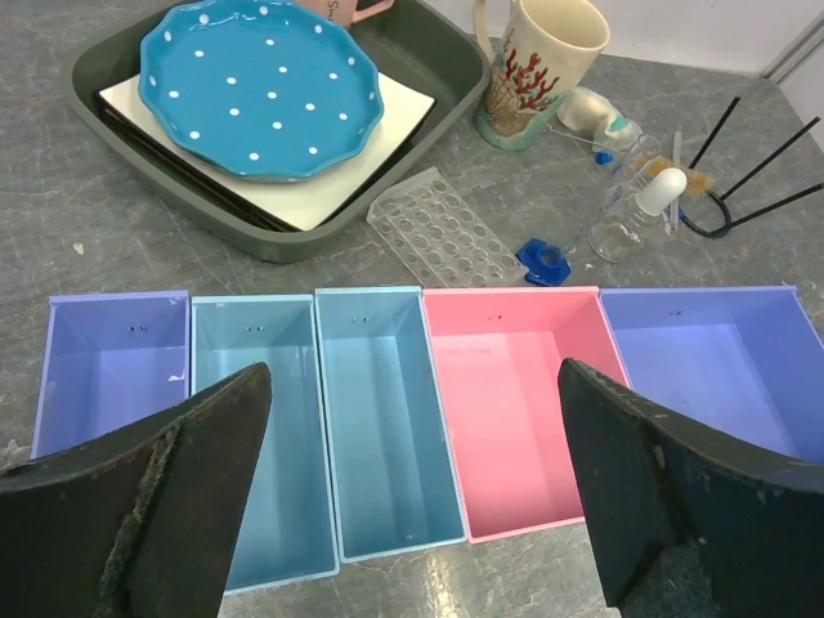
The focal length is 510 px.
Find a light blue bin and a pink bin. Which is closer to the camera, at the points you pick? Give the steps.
Light blue bin: at (393, 470), depth ≈ 36.6 cm
Pink bin: at (502, 341), depth ≈ 44.1 cm
Compare the depths: 36.6 < 44.1
Closer to the camera: light blue bin
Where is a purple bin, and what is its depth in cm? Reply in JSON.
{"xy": [116, 366], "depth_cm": 34.8}
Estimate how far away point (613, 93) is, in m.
0.671
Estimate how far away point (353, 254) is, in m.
0.445
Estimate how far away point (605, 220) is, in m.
0.496
